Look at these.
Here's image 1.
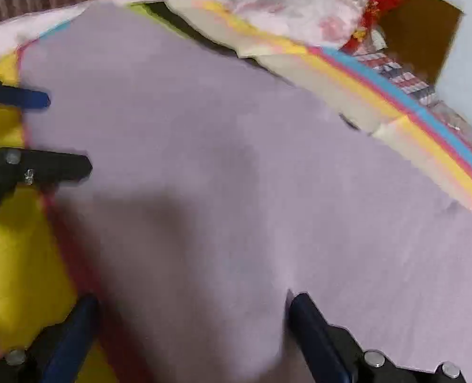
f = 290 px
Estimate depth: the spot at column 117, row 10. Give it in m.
In camera coordinates, the spot at column 117, row 10 has a depth of 0.311 m.
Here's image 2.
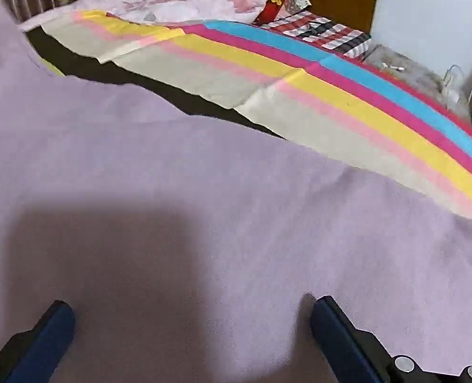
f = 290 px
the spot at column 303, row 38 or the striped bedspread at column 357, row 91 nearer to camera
Between the spot at column 303, row 38 and the striped bedspread at column 357, row 91, the lens is nearest to the striped bedspread at column 357, row 91.
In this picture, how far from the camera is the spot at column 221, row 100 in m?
The camera is separated from the spot at column 221, row 100 by 0.210 m.
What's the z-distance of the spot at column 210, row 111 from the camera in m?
The spot at column 210, row 111 sits 0.198 m from the camera.
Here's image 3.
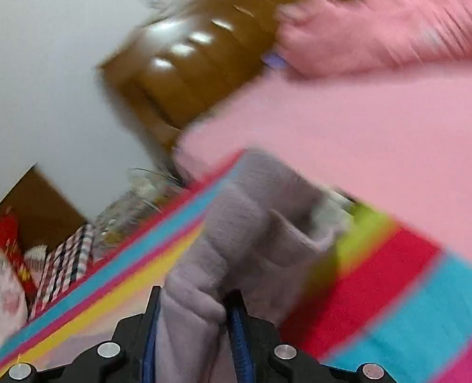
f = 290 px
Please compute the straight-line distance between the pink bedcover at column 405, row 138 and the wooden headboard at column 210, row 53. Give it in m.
In the real scene, the pink bedcover at column 405, row 138 and the wooden headboard at column 210, row 53 are separated by 1.197 m, point to point.
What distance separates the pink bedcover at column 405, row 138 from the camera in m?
Looking through the camera, the pink bedcover at column 405, row 138 is about 0.429 m away.
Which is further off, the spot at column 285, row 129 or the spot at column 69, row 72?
Checking the spot at column 285, row 129 against the spot at column 69, row 72, the farther from the camera turns out to be the spot at column 69, row 72.
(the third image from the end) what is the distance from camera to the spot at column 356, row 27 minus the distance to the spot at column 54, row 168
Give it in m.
From the camera, the spot at column 356, row 27 is more distant than the spot at column 54, row 168 by 0.835 m.
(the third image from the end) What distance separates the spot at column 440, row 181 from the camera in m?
The distance from the camera to the spot at column 440, row 181 is 0.240 m.
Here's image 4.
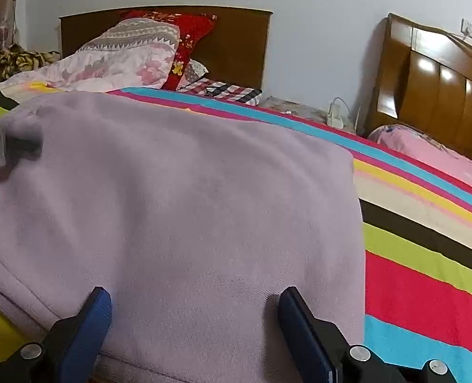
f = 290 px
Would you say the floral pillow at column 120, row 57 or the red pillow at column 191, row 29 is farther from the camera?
Measured from the camera, the farther of the floral pillow at column 120, row 57 and the red pillow at column 191, row 29 is the red pillow.
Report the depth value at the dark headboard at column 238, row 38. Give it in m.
The estimated depth of the dark headboard at column 238, row 38 from the camera is 1.401 m.
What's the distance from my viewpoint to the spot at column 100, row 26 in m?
The spot at column 100, row 26 is at a depth of 1.512 m.
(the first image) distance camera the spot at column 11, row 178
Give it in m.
The distance from the camera to the spot at column 11, row 178 is 0.094 m.
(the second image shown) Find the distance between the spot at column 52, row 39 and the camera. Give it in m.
Looking through the camera, the spot at column 52, row 39 is about 0.299 m away.
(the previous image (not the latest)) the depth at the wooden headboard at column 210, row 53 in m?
The distance from the camera to the wooden headboard at column 210, row 53 is 1.378 m.
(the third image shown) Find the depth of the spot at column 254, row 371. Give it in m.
The camera sees the spot at column 254, row 371 at a depth of 0.070 m.
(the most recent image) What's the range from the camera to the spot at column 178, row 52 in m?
The depth at the spot at column 178, row 52 is 1.219 m.
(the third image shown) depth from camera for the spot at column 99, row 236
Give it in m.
The picture puts the spot at column 99, row 236 at a depth of 1.245 m.
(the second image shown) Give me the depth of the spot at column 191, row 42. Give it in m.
Looking through the camera, the spot at column 191, row 42 is about 0.301 m away.
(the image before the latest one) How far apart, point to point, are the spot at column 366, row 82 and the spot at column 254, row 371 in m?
The straight-line distance between the spot at column 366, row 82 and the spot at column 254, row 371 is 0.777 m.
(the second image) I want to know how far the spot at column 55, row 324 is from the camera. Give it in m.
The spot at column 55, row 324 appears at a camera distance of 0.076 m.
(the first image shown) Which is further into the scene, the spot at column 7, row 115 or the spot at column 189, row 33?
Comparing how far the spot at column 7, row 115 and the spot at column 189, row 33 are from the camera, the farther is the spot at column 189, row 33.
